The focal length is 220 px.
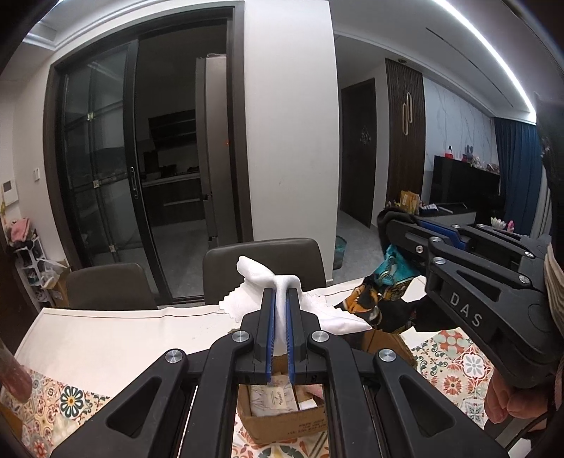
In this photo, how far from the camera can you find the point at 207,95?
1.15 m

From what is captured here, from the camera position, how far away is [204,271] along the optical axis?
2.000ft

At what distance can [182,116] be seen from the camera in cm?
263.4

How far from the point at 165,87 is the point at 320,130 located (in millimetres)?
2804

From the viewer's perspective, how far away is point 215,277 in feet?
2.01

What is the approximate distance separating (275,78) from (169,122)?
2439 millimetres

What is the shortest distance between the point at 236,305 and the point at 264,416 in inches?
5.87

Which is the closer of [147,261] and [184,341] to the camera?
[184,341]

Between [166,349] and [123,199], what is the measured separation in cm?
124.5

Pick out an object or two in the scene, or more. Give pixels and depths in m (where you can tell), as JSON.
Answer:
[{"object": "cardboard box", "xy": [282, 428]}, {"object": "patterned table runner", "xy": [455, 363]}, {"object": "pale packet", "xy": [271, 400], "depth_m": 0.283}, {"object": "white cloth", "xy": [268, 282], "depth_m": 0.120}, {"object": "white table", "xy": [106, 338], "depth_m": 0.395}, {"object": "dark patterned scarf", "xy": [384, 292], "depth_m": 0.159}]

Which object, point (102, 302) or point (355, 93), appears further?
point (355, 93)

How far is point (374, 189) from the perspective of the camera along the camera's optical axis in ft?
8.59

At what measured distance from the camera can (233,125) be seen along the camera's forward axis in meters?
1.10

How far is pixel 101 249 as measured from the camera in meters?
1.27

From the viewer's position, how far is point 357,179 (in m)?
2.99

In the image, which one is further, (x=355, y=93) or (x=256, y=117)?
(x=355, y=93)

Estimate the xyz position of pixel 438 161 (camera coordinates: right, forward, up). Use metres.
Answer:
(2.100, 2.166, 1.036)

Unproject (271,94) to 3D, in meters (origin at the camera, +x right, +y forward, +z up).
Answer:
(-0.048, 1.055, 0.845)
